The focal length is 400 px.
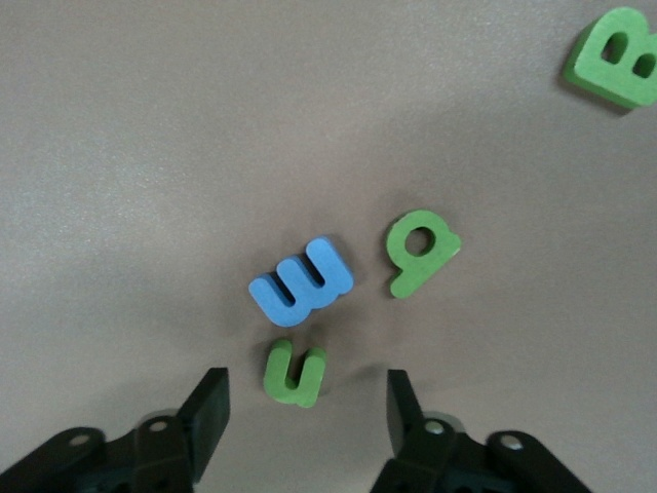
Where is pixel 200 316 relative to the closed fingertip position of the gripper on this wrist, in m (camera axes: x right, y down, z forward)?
(-0.044, -0.035, 0.001)

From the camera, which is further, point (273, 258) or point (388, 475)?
point (273, 258)

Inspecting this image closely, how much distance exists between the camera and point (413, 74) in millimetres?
142

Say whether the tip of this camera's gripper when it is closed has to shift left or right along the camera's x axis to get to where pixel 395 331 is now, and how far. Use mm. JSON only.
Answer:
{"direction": "right", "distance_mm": 36}

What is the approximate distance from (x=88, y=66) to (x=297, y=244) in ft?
0.332

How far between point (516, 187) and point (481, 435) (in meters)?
0.106

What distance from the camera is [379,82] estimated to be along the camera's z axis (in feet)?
0.469

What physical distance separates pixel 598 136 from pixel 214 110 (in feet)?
0.464

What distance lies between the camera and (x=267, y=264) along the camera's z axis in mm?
159

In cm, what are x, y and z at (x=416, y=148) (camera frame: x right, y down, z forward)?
(3.1, -3.8, 14.7)

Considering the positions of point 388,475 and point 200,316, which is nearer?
point 388,475

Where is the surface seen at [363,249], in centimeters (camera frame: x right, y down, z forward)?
(1.3, -0.1, 15.6)

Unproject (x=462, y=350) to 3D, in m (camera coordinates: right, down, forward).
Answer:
(0.054, 0.041, 0.163)

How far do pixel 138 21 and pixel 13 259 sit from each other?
0.354 feet

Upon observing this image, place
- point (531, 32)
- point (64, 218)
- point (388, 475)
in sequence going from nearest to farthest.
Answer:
point (388, 475) < point (531, 32) < point (64, 218)

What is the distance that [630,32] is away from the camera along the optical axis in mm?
131

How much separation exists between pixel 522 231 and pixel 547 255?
0.014 m

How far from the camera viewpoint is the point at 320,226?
0.508 ft

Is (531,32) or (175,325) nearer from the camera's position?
(531,32)

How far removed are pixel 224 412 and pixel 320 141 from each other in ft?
0.360

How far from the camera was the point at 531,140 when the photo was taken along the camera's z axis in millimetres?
145

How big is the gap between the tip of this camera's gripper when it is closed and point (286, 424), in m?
0.019

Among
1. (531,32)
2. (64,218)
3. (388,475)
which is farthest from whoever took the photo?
(64,218)

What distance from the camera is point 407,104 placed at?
0.144 metres

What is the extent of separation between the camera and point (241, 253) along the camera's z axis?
0.158 metres

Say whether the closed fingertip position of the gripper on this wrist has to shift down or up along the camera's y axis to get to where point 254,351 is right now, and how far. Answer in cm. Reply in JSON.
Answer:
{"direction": "up", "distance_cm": 2.0}

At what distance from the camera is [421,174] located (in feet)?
0.489
